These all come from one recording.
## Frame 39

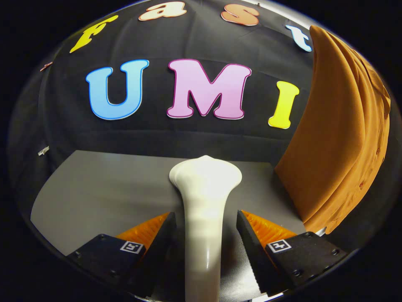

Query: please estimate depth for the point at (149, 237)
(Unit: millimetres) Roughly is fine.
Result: roughly 82 millimeters
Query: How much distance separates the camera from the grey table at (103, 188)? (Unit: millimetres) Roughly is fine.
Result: roughly 177 millimeters
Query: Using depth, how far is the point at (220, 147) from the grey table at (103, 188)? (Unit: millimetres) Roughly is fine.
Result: roughly 595 millimeters
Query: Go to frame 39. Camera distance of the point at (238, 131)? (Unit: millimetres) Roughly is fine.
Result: roughly 668 millimeters
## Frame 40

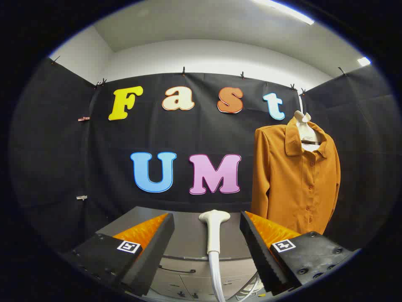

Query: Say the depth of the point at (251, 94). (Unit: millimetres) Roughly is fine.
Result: roughly 1016 millimeters
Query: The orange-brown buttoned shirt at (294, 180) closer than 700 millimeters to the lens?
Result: yep
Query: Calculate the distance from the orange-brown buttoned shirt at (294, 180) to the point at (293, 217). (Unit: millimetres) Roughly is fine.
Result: roughly 152 millimeters
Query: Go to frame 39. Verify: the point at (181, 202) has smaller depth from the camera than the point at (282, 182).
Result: yep
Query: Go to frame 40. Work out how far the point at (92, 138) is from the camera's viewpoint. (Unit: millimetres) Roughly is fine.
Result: roughly 846 millimeters
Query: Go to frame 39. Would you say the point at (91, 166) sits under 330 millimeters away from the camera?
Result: yep
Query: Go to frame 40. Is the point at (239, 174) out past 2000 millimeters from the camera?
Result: nope
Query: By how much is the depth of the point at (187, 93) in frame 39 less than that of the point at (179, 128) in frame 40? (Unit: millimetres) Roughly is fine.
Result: 386 millimeters
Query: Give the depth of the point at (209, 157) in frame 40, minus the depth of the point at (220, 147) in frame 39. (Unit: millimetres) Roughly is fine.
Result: 219 millimeters
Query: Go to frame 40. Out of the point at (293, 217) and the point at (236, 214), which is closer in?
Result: the point at (293, 217)
